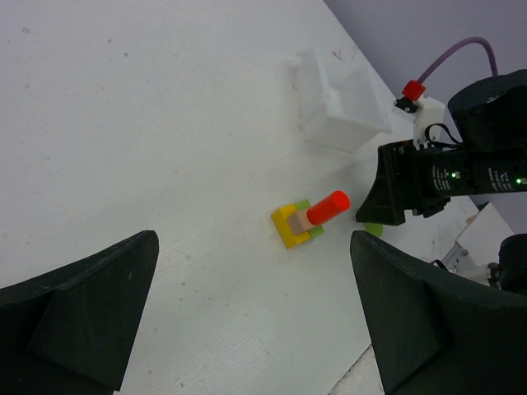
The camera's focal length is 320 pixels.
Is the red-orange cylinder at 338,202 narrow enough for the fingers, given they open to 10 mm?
No
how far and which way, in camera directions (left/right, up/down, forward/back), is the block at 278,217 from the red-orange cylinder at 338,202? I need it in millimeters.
Left: 62 mm / down: 20 mm / forward: 59 mm
